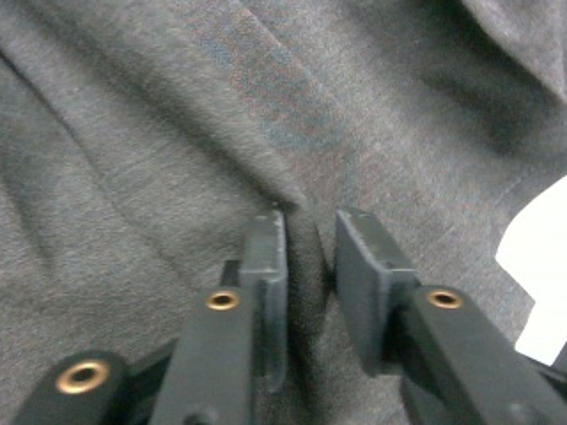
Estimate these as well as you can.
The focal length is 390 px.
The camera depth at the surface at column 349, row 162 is 5.0 in.
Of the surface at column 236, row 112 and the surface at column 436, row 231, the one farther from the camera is the surface at column 436, row 231.
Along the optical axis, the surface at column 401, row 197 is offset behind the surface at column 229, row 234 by 0.8 in.
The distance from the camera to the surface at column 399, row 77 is 6.6 in.
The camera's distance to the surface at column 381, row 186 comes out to 5.1 in.
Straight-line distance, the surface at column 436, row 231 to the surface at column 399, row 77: 2.8 in.
